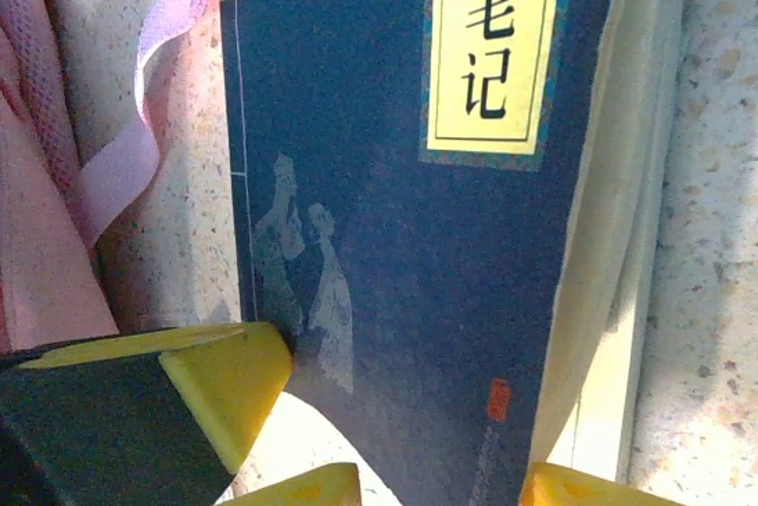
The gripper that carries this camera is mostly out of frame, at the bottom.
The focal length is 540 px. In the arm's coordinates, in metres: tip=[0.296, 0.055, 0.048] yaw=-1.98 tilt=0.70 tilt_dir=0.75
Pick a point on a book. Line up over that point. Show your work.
Book: pixel (441, 110)
Spot straight below the gripper: (493, 451)
Error right in the picture ~ -0.014 m
Error up in the picture ~ 0.065 m
Picture right, in the arm's axes = (cos(yaw), sin(yaw)) = (cos(-1.98), sin(-1.98)) = (-0.398, -0.917)
Picture up, in the arm's axes = (-sin(yaw), cos(yaw)) = (0.917, -0.398)
Move = error right * picture right + error up * picture up = -0.014 * (-0.398, -0.917) + 0.065 * (0.917, -0.398) = (0.065, -0.013) m
Goal = tip + move = (0.296, 0.055) + (0.065, -0.013) = (0.361, 0.042) m
Length of the move = sqrt(0.065**2 + (-0.013)**2) = 0.066 m
Already lined up (within 0.02 m)? 0.066 >= 0.02, so no
